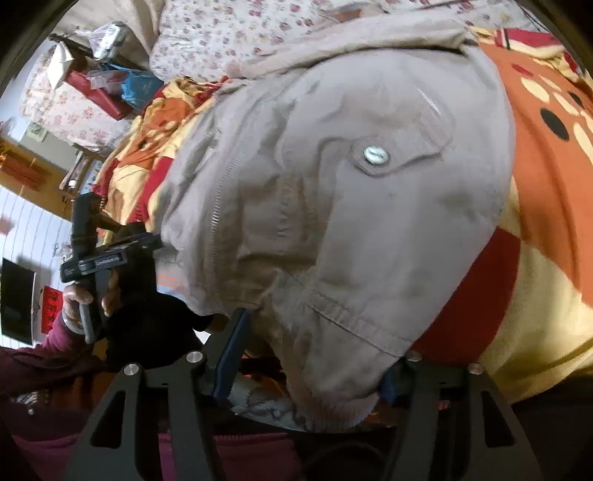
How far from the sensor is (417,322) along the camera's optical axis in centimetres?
8.9

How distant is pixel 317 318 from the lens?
0.373ft

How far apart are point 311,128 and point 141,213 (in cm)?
44.7

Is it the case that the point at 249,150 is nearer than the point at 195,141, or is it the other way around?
the point at 249,150

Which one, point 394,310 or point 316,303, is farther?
point 316,303

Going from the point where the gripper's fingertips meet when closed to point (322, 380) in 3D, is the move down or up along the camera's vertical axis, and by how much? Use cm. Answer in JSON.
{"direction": "down", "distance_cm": 3.0}

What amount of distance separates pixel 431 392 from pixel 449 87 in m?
0.186

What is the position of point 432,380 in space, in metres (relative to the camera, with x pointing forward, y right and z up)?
(0.061, 0.046, -0.045)

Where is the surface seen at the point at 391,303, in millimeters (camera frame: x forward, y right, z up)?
(96, 41, -23)

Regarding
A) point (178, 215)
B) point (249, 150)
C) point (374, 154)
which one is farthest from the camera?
point (178, 215)

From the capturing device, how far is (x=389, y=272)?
0.100 metres

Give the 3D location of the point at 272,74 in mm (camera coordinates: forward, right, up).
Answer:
(244, -40, 250)

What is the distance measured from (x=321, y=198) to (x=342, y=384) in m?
0.103

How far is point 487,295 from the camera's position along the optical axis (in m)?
0.088

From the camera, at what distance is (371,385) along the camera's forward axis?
0.086 m

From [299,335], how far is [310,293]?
2.5 cm

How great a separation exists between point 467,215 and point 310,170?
0.096 m

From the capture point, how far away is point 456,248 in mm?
90

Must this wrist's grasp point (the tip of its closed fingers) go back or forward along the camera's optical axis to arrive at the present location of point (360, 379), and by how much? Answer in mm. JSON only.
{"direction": "back", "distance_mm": 39}

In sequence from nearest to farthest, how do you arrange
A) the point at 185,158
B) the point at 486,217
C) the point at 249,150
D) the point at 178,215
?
1. the point at 486,217
2. the point at 249,150
3. the point at 178,215
4. the point at 185,158

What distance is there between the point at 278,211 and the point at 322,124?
0.071m

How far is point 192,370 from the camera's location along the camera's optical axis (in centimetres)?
6.8

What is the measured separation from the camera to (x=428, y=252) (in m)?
0.094

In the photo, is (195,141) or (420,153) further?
(195,141)

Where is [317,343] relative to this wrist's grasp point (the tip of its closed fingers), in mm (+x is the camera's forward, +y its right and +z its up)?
(-18, 7, -10)

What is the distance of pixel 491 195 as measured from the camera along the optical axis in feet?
0.266

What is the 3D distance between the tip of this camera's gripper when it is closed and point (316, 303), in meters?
0.019
